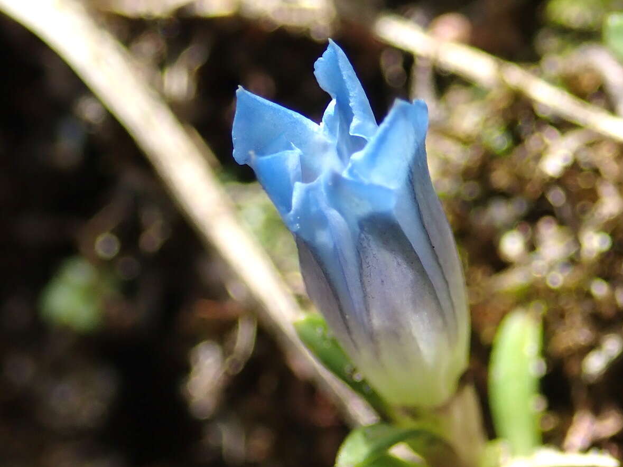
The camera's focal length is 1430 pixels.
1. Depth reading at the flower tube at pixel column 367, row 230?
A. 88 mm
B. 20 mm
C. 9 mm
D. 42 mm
A
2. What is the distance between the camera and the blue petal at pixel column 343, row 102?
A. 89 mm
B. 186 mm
A
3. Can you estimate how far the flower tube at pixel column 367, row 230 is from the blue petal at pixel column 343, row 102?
8 mm
